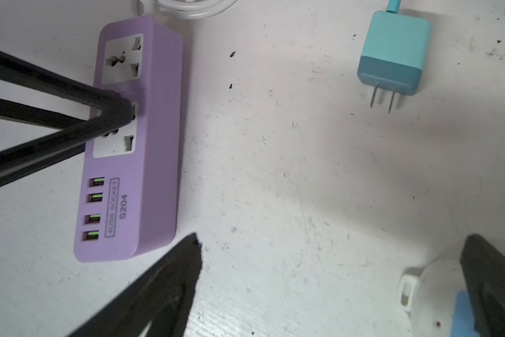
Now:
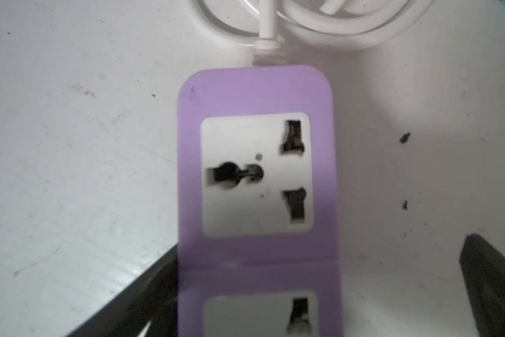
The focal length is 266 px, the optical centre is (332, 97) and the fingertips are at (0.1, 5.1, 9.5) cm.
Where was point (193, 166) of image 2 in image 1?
[101, 59]
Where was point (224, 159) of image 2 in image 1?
[112, 55]
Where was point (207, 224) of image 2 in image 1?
[103, 79]
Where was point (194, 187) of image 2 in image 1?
[100, 66]
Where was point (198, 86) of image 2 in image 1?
[106, 29]
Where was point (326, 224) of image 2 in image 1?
[144, 74]
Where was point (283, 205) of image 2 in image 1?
[131, 69]
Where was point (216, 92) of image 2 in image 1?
[112, 30]
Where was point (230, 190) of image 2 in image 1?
[113, 66]
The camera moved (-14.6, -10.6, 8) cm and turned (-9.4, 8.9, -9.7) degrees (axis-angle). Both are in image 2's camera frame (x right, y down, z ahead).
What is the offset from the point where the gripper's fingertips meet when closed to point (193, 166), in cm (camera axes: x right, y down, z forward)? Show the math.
Match in image 1: (101, 59)
Lens distortion: small
Corrected for the turn = (101, 59) rotated by (9.4, -8.9, 9.7) degrees = (16, -50)
Parallax in y = -50 − 166 = -216 px
Pixels from centre = -50 − 97 = -147 px
Depth = (focal length × move down − pixels from centre × move ahead) ÷ parallax = (266 × (-10.6) − (-147) × 8) ÷ (-216) = (-2819.6 − (-1176)) ÷ (-216) = -1643.6 ÷ (-216) = 7.6 cm
Right of the camera = (x − centre x) × depth ÷ focal length = (193 − 332) × 7.6 ÷ 266 = -4.0 cm
Down from the camera = (y − centre y) × depth ÷ focal length = (166 − 97) × 7.6 ÷ 266 = 2.0 cm
From the fingertips = (right, down, depth) − fingertips = (-4.0, 2.0, 7.6) − (0.1, 5.1, 9.5) = (-4.1, -3.1, -1.9) cm
Between the fingers? no
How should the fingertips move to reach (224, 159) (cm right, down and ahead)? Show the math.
Match in image 1: (112, 55)
Lens distortion: small
Corrected for the turn = (112, 55) rotated by (9.4, -8.9, 9.7) degrees = (32, -52)
Parallax in y = -52 − 159 = -211 px
Pixels from centre = -52 − 97 = -149 px
Depth = (focal length × move down − pixels from centre × move ahead) ÷ parallax = (266 × (-10.6) − (-149) × 8) ÷ (-211) = (-2819.6 − (-1192)) ÷ (-211) = -1627.6 ÷ (-211) = 7.7 cm
Right of the camera = (x − centre x) × depth ÷ focal length = (224 − 332) × 7.7 ÷ 266 = -3.1 cm
Down from the camera = (y − centre y) × depth ÷ focal length = (159 − 97) × 7.7 ÷ 266 = 1.8 cm
From the fingertips = (right, down, depth) − fingertips = (-3.1, 1.8, 7.7) − (0.1, 5.1, 9.5) = (-3.2, -3.3, -1.8) cm
Between the fingers? no
